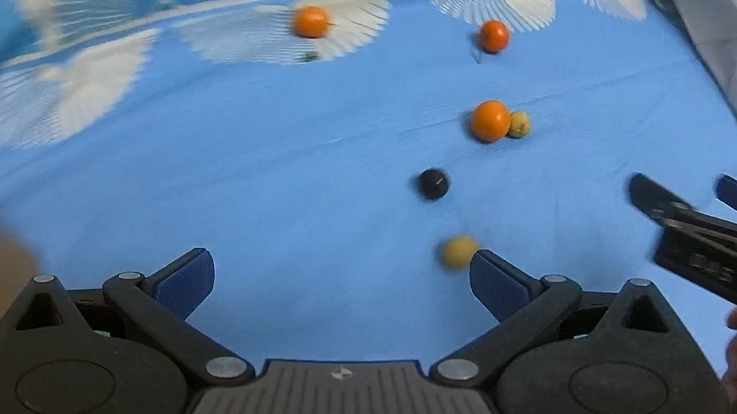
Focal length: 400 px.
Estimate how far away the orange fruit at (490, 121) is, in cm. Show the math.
Real size ~ 3.8 cm
Edges: (476, 107), (505, 136)
Apparent size = sqrt((505 - 476)**2 + (136 - 107)**2) = 41 px
Distance from the camera = focal length * real size / apparent size = 400 * 3.8 / 41 = 37.1 cm
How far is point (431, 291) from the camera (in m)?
0.277
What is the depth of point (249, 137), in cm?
35.0
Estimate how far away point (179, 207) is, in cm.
30.6
